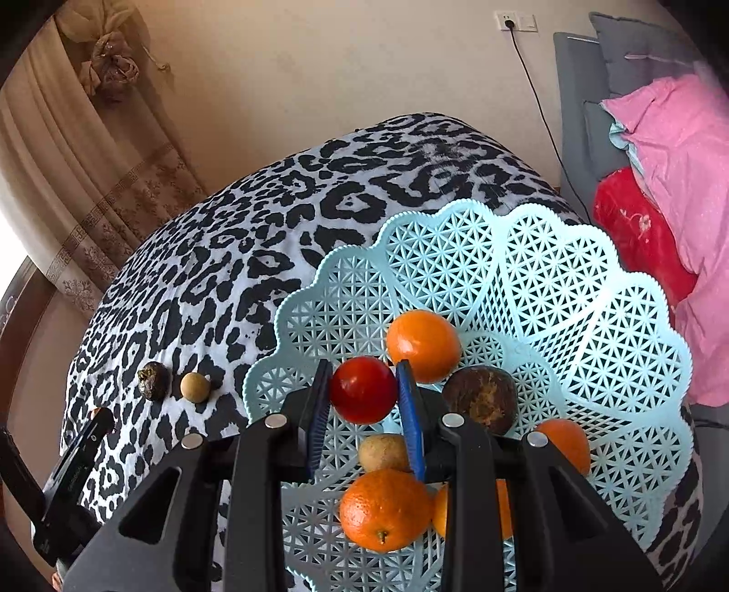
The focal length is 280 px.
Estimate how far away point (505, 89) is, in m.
0.765
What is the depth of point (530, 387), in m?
0.130
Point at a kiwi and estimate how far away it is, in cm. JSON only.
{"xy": [383, 451], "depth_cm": 11.6}
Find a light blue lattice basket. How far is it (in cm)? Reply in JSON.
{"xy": [537, 297], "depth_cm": 14.3}
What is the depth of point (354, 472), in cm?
12.6
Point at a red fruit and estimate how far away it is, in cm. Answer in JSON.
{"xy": [363, 387], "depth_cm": 10.7}
